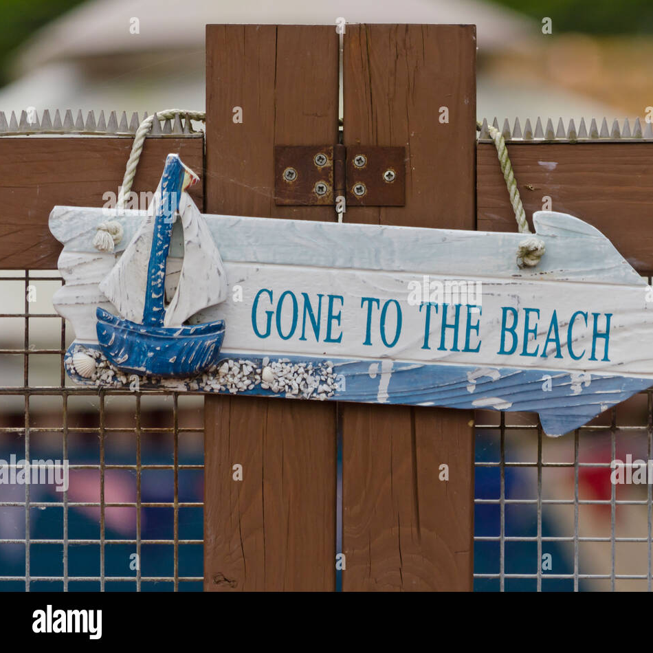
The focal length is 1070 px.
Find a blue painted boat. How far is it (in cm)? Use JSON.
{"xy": [150, 292], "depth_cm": 69.7}
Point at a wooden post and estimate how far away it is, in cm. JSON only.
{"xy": [293, 432], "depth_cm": 72.5}
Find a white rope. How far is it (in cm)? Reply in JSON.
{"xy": [528, 245], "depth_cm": 69.9}
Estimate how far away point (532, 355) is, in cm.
71.1
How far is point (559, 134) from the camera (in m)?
0.730
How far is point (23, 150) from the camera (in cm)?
72.5
